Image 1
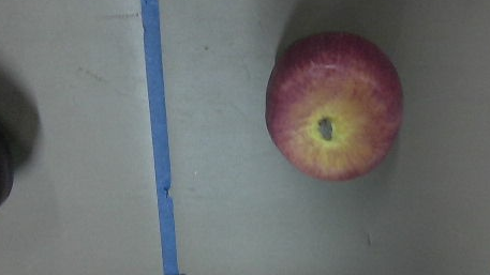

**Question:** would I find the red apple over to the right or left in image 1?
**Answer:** Right.

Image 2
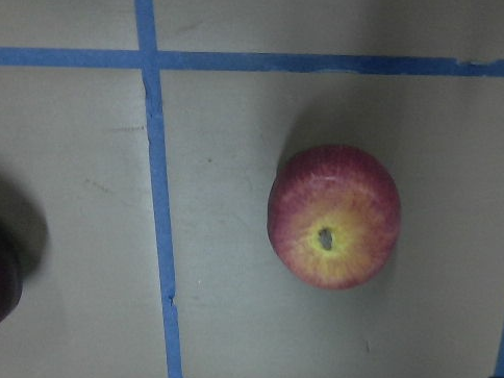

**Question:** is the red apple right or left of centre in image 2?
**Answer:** Right.

